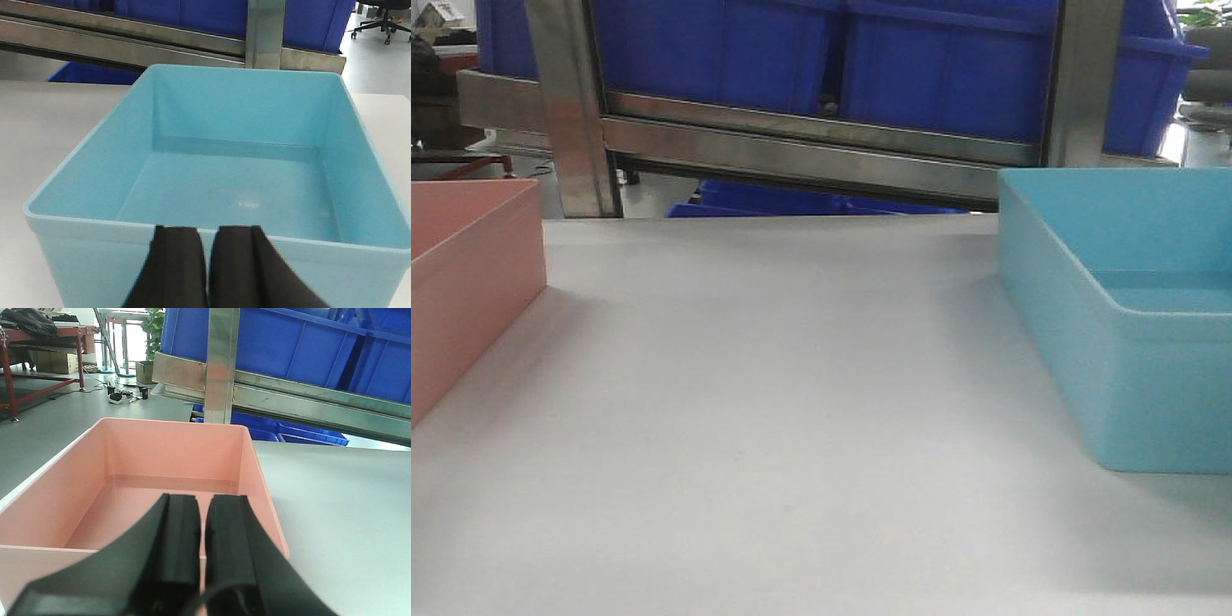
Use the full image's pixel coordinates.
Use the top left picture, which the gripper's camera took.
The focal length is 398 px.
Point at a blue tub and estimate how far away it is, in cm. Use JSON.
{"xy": [238, 183], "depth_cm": 45.6}
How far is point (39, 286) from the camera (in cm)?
33.0
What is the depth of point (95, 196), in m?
0.349
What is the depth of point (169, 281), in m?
0.084
